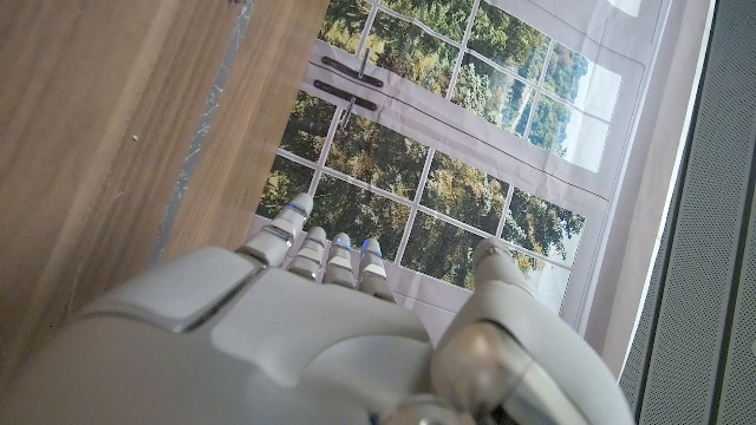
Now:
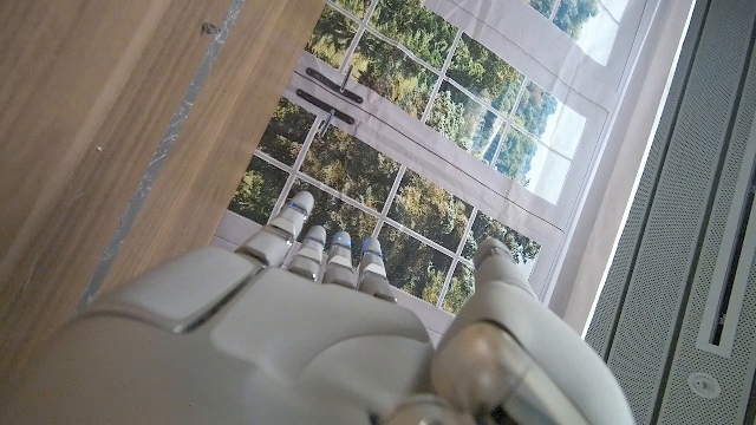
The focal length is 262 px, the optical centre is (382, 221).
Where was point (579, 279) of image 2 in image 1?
[629, 250]
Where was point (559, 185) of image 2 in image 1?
[598, 151]
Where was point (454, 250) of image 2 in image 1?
[493, 233]
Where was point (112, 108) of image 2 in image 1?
[146, 86]
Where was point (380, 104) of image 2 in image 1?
[402, 86]
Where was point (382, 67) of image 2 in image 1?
[399, 47]
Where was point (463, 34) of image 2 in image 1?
[481, 2]
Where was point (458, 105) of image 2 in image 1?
[483, 77]
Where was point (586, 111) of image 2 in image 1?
[620, 68]
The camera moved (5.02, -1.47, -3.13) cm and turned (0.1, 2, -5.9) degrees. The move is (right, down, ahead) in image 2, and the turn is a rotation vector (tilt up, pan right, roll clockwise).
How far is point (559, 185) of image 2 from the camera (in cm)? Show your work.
Same point in image 1: (598, 151)
Lens distortion: small
Corrected for the turn = (598, 151) rotated by (-0.1, -2, 5.9) degrees = (589, 175)
Disparity in x = 589 - 559 = 30 px
Pixels from centre = 589 - 382 = 207 px
Depth = (focal length * move right - pixels from centre * move ahead) / disparity = (262 * 5.02 - 207 * (-3.13)) / 30 = (1315.24 - (-647.91)) / 30 = 1963.15 / 30 = 65.4 cm
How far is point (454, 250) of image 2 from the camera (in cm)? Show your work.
Same point in image 1: (493, 233)
Lens distortion: small
Corrected for the turn = (493, 233) rotated by (-0.1, -2, 5.9) degrees = (481, 244)
Disparity in x = 481 - 454 = 27 px
Pixels from centre = 481 - 382 = 99 px
Depth = (focal length * move right - pixels from centre * move ahead) / disparity = (262 * 5.02 - 99 * (-3.13)) / 27 = (1315.24 - (-309.87)) / 27 = 1625.11 / 27 = 60.2 cm
